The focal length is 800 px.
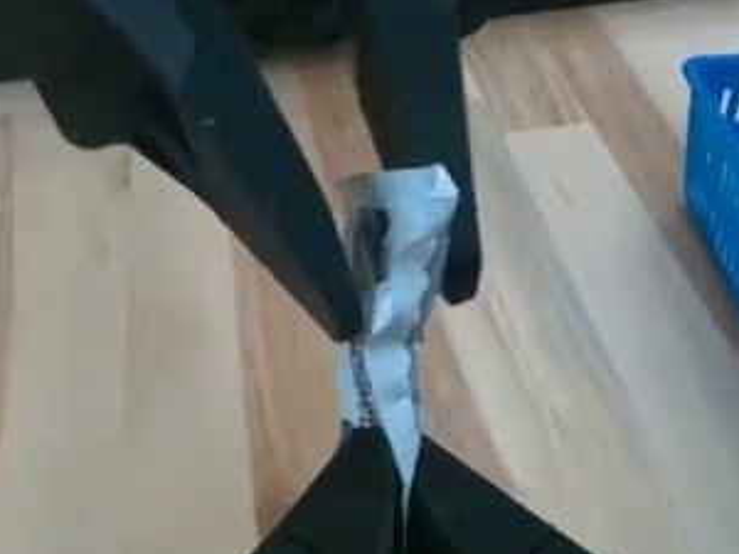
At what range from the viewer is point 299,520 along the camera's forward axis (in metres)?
0.07

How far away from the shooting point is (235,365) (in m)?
0.29

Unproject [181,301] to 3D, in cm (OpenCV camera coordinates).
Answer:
(-7.5, 1.0, 31.2)

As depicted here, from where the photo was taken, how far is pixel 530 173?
0.36 metres

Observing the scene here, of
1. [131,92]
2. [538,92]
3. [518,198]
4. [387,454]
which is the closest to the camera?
[387,454]

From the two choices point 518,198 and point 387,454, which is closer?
point 387,454

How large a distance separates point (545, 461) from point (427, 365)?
0.177 ft

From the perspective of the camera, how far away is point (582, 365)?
0.945ft

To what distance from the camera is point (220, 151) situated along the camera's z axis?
0.10 meters

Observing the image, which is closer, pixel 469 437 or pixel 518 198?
pixel 469 437

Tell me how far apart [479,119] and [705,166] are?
112 millimetres

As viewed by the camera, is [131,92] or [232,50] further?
[131,92]

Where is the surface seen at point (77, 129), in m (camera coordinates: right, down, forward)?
(-0.053, -0.027, 0.144)

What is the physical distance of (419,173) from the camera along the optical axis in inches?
3.79

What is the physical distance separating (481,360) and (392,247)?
0.649 feet

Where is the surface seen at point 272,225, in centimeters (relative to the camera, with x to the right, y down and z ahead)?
(-1.2, -0.6, 9.7)

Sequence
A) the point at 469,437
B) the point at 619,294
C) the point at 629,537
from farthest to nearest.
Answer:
the point at 619,294 > the point at 469,437 > the point at 629,537

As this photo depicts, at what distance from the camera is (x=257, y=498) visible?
0.25 metres

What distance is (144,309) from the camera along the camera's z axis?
31.1cm

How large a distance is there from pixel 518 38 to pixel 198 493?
0.31 meters

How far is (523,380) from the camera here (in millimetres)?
284

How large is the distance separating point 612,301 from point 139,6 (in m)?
0.24
